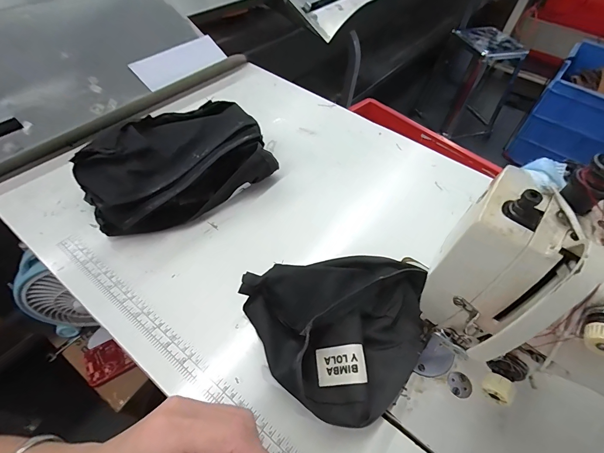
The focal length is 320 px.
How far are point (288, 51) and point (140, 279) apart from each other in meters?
1.597

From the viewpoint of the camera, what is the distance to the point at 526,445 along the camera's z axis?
11.89 inches

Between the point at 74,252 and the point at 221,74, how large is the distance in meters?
0.463

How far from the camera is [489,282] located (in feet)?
0.633

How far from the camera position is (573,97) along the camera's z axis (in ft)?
5.031

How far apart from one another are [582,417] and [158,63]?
93.6cm

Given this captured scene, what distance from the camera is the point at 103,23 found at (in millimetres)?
850

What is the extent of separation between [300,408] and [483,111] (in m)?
2.488

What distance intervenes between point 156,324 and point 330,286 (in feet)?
0.629

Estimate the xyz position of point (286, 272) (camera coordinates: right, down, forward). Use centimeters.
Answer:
(-1.7, 4.9, 34.8)

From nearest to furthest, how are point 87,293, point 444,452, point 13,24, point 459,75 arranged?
point 444,452, point 87,293, point 13,24, point 459,75

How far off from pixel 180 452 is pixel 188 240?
0.276 m

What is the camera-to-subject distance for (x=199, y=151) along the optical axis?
433mm

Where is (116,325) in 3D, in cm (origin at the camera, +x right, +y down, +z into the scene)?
(-20.0, 10.7, 34.5)

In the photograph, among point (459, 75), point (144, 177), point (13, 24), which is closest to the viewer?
point (144, 177)

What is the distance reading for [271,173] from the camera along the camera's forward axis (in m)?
0.474

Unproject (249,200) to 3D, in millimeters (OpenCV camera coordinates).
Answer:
(-75, -37, 462)

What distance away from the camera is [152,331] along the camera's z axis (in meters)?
0.340

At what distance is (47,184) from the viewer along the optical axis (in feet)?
1.503

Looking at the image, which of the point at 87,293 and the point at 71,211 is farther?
the point at 71,211

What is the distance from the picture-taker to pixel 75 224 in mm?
419

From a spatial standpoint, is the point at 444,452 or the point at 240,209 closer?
the point at 444,452

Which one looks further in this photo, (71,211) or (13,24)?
(13,24)
